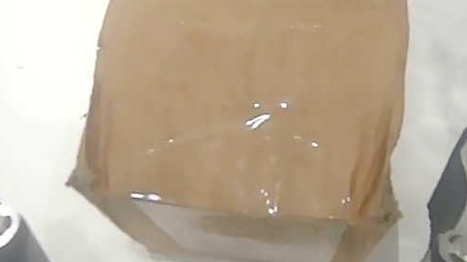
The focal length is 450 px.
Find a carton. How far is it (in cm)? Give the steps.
Position in the image: (251, 89)
Endpoints: (91, 96), (402, 114)
Span in the image = sqrt((402 - 91)^2 + (114 - 96)^2) = 312 px
Real span ≈ 7.3 cm
Depth = focal length * real span / span in the image = 450 * 7.3 / 312 = 10.5 cm
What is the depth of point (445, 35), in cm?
20.7
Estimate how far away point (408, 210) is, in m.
0.173
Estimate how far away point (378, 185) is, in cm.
9.4
